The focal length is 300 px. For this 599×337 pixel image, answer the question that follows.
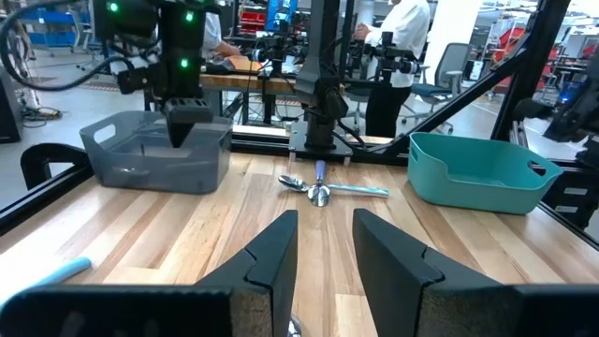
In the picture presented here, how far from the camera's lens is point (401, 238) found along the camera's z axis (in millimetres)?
80

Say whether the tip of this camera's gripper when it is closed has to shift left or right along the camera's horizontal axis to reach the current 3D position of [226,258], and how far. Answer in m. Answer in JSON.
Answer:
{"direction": "left", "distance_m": 0.092}

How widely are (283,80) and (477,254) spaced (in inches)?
54.45

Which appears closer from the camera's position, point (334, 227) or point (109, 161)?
point (334, 227)

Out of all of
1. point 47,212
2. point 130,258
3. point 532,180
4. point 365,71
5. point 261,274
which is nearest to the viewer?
point 261,274

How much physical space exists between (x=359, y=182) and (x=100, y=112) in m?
4.134

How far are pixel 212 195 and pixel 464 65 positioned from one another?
12.847ft

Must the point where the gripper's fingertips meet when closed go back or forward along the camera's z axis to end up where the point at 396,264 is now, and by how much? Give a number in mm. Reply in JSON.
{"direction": "back", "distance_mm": 39}

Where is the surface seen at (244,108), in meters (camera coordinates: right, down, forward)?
(-0.501, -0.554, 2.675)

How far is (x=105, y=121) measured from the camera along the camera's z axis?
478mm

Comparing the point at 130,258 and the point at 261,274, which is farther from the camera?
the point at 130,258

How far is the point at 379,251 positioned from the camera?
0.264 ft

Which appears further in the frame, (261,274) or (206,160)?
(206,160)

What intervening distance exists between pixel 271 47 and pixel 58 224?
1.443 metres

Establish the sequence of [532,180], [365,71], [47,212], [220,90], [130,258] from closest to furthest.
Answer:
[130,258] < [47,212] < [532,180] < [220,90] < [365,71]

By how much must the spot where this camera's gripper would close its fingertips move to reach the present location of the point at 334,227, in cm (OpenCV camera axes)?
(3.4, 5.5, 29.3)

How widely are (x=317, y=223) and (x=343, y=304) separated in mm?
136

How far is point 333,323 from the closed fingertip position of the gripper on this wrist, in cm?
19.6

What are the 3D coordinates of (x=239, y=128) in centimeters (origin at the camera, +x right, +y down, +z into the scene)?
(-14.5, -9.9, 70.8)

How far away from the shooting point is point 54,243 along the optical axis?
32.9 cm

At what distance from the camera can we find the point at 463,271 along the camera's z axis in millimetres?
63

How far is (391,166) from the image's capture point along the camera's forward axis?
0.612 metres

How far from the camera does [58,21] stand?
16.134 feet

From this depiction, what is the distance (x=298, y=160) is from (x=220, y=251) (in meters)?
0.293

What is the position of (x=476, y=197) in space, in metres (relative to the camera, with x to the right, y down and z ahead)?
(0.266, 0.041, 0.457)

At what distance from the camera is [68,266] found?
289 millimetres

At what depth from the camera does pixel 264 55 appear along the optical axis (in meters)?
1.572
